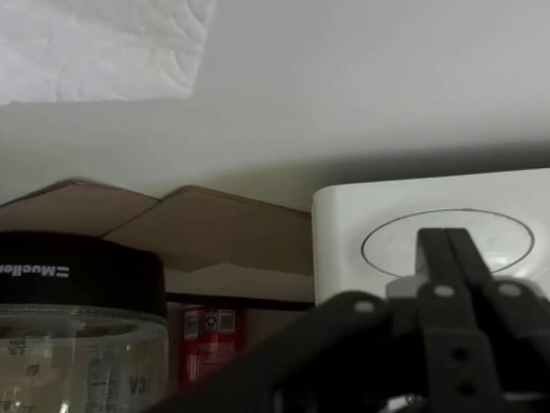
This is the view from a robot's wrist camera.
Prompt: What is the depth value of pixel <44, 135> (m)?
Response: 0.221 m

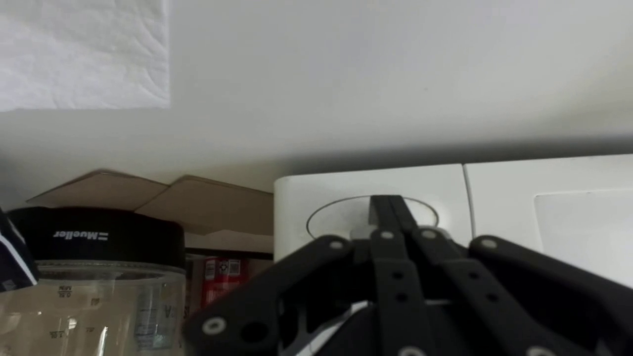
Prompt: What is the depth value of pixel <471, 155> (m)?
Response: 0.219 m

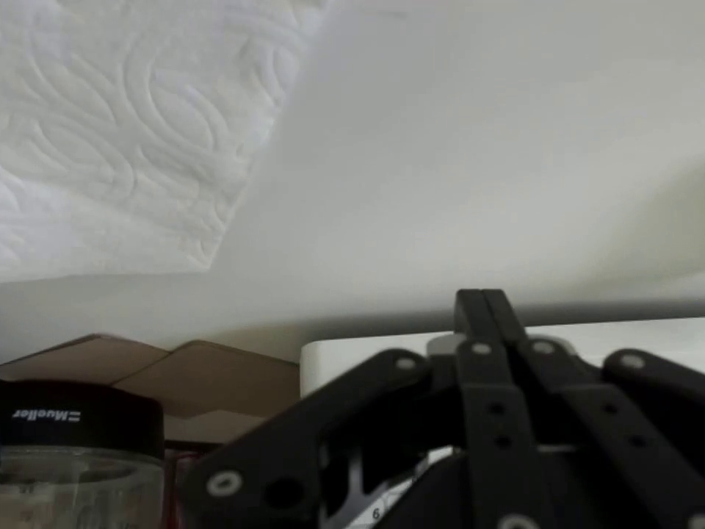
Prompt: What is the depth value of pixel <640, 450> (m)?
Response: 0.083 m

